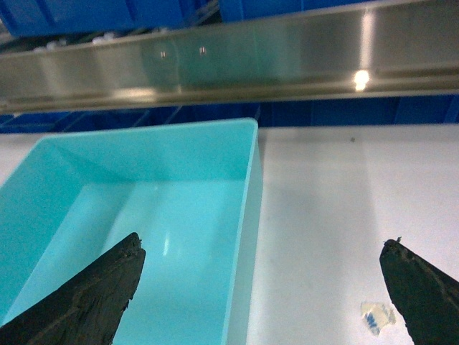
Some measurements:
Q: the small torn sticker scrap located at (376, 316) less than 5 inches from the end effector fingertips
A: no
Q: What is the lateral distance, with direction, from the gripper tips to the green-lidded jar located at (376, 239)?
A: I can't see the green-lidded jar here.
